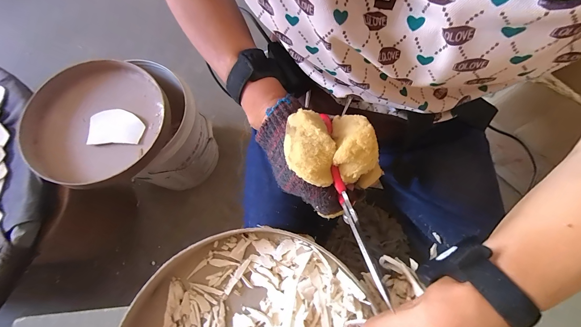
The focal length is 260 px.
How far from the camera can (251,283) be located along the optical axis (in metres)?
0.328

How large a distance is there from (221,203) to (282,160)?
684mm

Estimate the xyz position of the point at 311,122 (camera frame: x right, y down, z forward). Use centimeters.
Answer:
(1.7, -3.4, 21.7)

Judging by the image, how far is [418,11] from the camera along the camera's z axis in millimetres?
169

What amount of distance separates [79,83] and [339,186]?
0.670 m

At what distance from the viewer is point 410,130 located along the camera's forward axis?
381mm

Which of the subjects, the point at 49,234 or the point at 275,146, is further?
the point at 49,234

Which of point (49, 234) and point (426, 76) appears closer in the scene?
point (426, 76)

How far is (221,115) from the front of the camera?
97.0cm

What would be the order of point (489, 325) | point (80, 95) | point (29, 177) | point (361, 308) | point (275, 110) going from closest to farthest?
point (489, 325)
point (275, 110)
point (361, 308)
point (29, 177)
point (80, 95)

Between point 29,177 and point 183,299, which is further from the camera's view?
point 29,177

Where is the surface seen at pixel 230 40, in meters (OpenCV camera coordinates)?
(-0.063, -0.128, 0.273)

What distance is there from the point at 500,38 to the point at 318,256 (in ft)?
0.890

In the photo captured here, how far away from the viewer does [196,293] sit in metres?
0.325

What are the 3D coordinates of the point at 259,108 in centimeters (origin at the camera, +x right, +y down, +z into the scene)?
(-3.2, -5.8, 27.7)

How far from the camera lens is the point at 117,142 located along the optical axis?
57.3cm

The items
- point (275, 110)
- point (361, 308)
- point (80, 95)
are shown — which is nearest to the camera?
point (275, 110)

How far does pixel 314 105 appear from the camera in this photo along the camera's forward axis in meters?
0.350

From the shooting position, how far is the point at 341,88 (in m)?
0.266

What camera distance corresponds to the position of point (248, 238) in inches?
13.46

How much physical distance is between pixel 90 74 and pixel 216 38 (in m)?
0.508

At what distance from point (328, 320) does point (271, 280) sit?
0.260 feet

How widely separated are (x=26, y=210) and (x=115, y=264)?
32.3 centimetres
